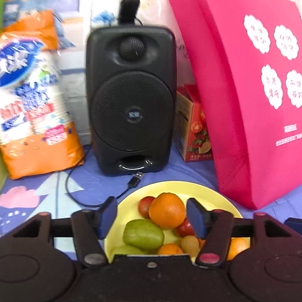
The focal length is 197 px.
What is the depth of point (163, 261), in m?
0.058
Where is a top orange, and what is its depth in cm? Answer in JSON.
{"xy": [167, 210], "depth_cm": 21.2}
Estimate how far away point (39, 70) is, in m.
0.248
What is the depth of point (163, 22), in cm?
30.9
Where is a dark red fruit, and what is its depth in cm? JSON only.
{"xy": [146, 205], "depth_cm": 24.3}
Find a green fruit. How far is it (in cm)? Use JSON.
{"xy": [143, 234], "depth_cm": 20.4}
